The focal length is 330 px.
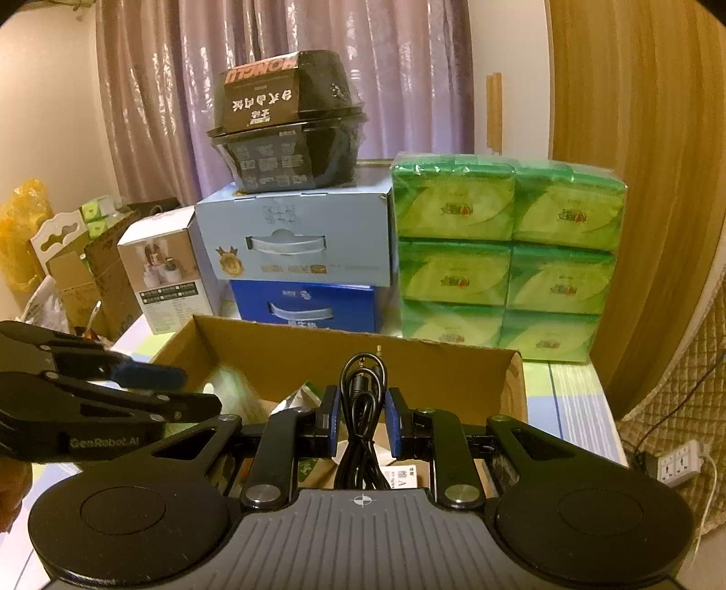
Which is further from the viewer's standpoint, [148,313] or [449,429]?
[148,313]

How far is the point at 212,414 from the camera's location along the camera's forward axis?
186 millimetres

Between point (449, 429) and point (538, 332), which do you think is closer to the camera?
point (449, 429)

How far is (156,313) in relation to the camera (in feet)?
1.669

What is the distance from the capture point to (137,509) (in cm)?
4.3

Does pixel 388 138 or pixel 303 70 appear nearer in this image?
pixel 303 70

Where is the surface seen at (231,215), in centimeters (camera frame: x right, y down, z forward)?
(-17.6, -13.1, 41.9)

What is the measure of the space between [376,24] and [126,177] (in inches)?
59.18

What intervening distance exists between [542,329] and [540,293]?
0.172ft

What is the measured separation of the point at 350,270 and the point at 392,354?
0.167 metres

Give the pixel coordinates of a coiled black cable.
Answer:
(362, 409)

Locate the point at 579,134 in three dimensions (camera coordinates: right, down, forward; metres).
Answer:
(0.359, -0.296, 0.418)

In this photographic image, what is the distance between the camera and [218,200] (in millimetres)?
416

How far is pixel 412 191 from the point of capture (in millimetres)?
341

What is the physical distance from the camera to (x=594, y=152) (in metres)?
0.427

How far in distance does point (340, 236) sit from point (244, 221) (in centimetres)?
13.4

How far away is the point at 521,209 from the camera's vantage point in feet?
1.043

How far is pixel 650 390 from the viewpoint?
2.122ft
